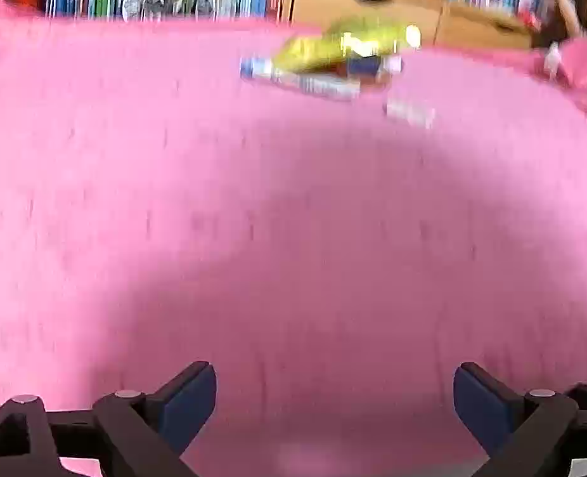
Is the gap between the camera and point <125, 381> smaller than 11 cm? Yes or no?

no

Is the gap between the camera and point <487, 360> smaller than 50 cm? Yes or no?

yes

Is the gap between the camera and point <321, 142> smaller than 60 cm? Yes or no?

yes

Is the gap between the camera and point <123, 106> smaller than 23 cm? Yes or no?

no

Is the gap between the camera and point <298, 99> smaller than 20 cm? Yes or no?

no

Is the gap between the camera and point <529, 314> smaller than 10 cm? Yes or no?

no

